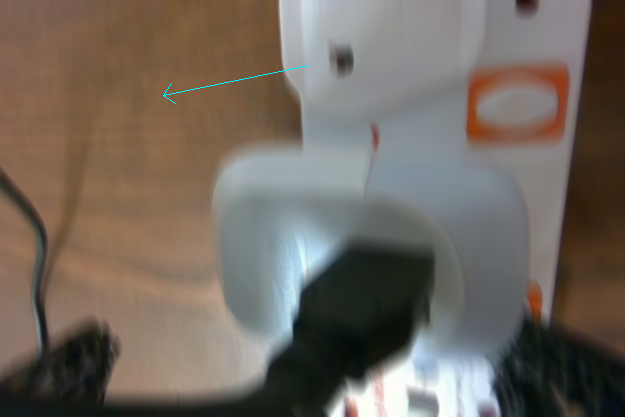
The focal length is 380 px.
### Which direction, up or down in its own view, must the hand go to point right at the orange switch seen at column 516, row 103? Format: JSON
{"result": "up"}

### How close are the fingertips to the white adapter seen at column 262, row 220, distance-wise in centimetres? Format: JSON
{"result_cm": 3.5}

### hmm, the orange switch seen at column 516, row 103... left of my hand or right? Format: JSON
{"result": "right"}

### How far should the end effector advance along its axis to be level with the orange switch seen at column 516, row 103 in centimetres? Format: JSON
{"result_cm": 1.5}

